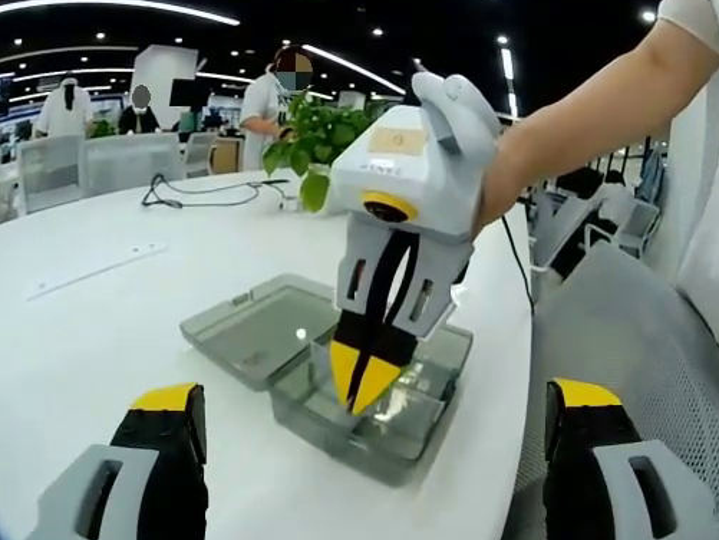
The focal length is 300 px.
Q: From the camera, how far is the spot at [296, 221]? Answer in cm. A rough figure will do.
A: I'd say 67 centimetres.
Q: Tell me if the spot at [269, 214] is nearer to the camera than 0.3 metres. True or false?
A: false
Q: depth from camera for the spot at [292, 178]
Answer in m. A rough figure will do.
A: Approximately 1.17 metres.
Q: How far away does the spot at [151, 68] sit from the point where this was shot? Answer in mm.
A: It's 3262 millimetres away.
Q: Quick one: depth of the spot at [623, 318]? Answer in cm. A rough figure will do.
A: I'd say 22 centimetres.
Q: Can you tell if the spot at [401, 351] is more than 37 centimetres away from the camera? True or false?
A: false
